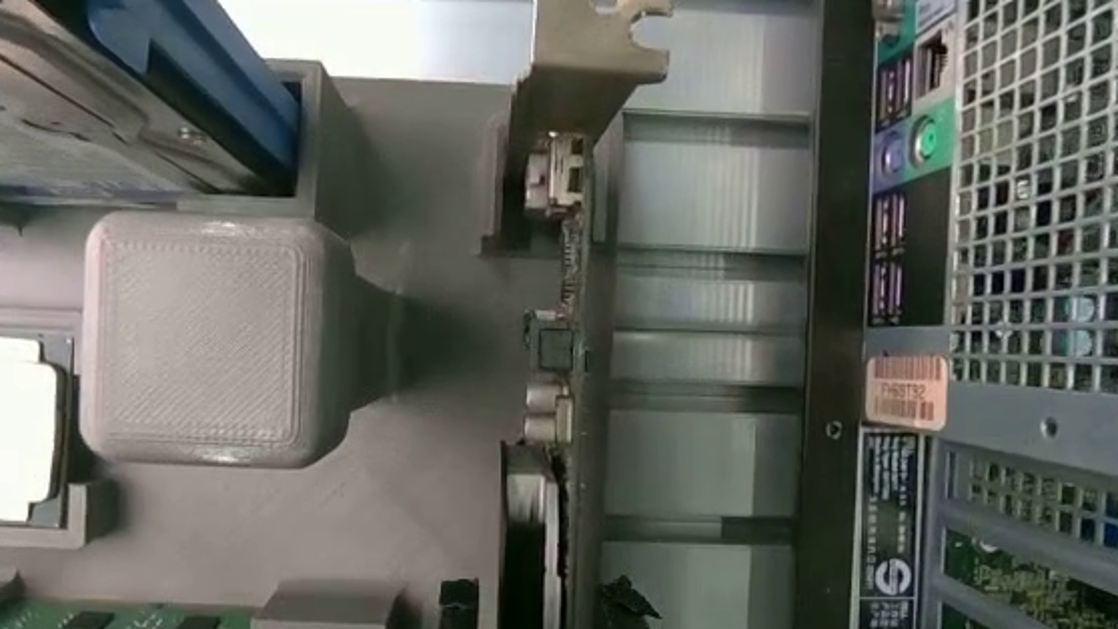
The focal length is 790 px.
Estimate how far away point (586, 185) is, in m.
0.149
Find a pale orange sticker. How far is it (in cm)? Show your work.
Location: (906, 391)
Endpoints: (906, 355), (906, 427)
Apparent size = 427 - 355 = 72 px
True size ~ 1.8 cm
Distance from the camera = focal length * true size / apparent size = 790 * 1.8 / 72 = 19.8 cm
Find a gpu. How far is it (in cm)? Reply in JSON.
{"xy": [531, 535], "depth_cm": 15.4}
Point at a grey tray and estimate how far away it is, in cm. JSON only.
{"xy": [427, 473], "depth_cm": 22.9}
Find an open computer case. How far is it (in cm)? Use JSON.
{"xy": [1046, 115], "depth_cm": 15.0}
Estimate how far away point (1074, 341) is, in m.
0.141
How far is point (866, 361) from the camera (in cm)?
21.7
